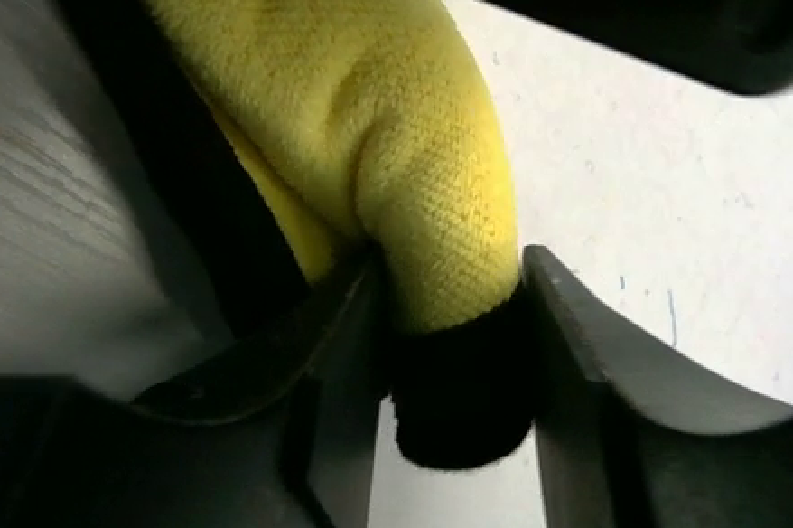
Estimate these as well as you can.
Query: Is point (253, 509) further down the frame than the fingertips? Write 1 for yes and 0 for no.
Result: 1
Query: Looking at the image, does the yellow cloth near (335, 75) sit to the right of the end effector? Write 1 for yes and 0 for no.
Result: 0
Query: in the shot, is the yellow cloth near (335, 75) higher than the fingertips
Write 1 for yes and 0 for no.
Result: 1
